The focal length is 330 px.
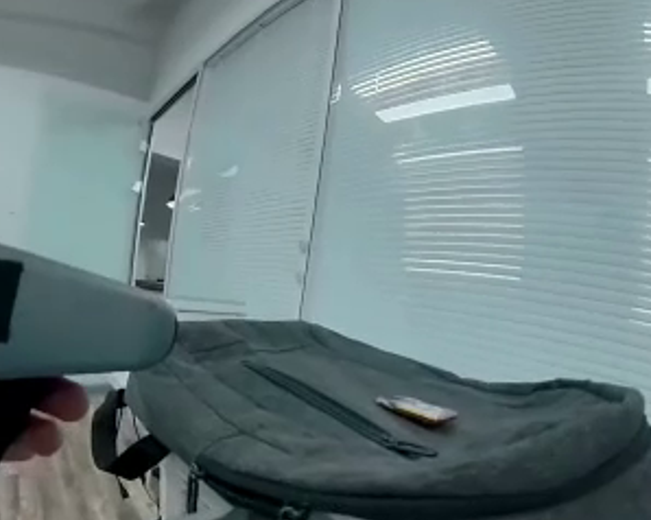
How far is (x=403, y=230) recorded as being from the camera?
2.753 ft

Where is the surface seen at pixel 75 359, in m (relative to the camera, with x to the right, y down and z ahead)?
(-0.055, 0.019, 0.058)

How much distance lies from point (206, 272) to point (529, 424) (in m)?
1.404

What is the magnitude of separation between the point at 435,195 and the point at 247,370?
26.45 inches

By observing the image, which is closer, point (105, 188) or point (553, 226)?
point (553, 226)

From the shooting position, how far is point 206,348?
28.9 cm

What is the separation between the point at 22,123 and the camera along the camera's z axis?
1824mm

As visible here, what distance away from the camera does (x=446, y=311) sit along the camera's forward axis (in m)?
0.726

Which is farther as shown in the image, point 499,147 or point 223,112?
point 223,112

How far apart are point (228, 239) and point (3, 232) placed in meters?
1.801

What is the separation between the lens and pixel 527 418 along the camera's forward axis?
0.258 m

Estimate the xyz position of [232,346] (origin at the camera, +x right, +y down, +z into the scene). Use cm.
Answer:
(-9.2, 8.4, 31.2)

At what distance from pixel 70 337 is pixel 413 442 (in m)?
0.226

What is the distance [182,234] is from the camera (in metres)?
1.678

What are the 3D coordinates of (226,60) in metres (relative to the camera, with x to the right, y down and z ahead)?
(-0.502, -1.109, 1.716)

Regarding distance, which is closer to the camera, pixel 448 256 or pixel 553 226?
pixel 553 226

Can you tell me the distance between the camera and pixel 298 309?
100.5cm

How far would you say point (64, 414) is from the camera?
8.7cm

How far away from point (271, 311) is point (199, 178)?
3.056 ft

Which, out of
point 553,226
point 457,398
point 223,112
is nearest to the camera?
point 457,398

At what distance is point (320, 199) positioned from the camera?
104.9 cm

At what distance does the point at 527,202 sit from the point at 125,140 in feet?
8.900

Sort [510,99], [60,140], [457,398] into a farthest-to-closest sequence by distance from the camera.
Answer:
1. [60,140]
2. [510,99]
3. [457,398]
